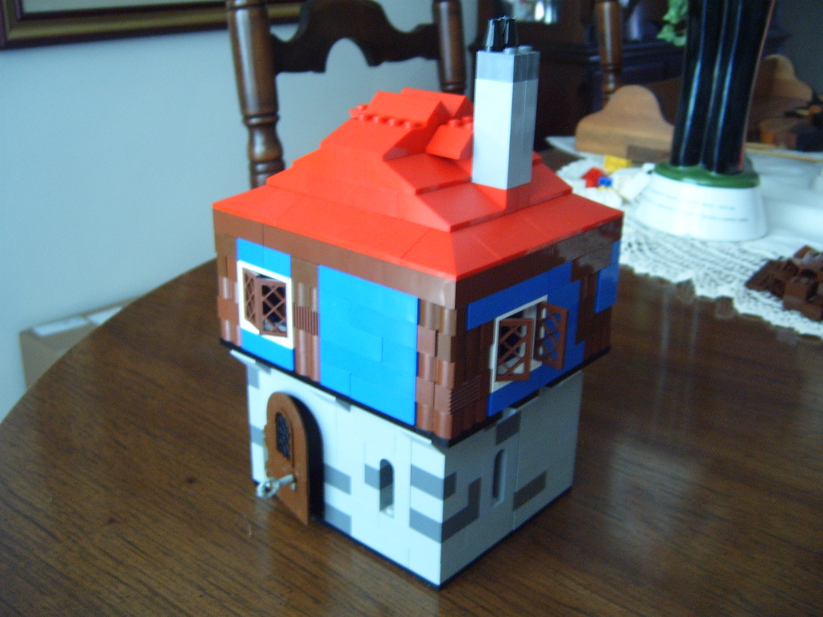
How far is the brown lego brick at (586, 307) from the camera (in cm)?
35.9
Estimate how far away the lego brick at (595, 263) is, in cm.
35.5
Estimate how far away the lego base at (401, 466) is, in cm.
39.3
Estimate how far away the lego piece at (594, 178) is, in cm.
98.5
